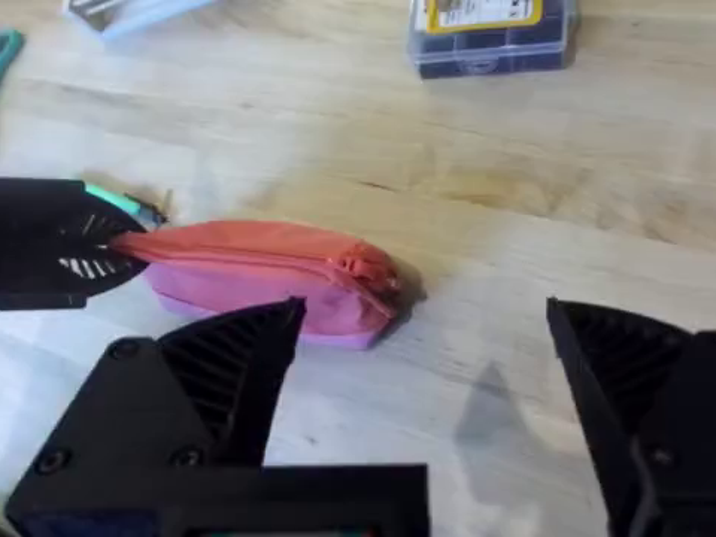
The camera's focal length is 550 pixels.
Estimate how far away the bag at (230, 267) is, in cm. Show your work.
True span ≈ 21.3 cm
Edges: (112, 242), (396, 302)
Apparent span = √((396 − 112)² + (302 − 242)²) = 290 px
Depth = focal length × true span ÷ apparent span = 550 × 21.3 ÷ 290 = 40.4 cm
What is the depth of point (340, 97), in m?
0.51
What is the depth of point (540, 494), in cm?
35.9
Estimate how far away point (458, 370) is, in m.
0.40
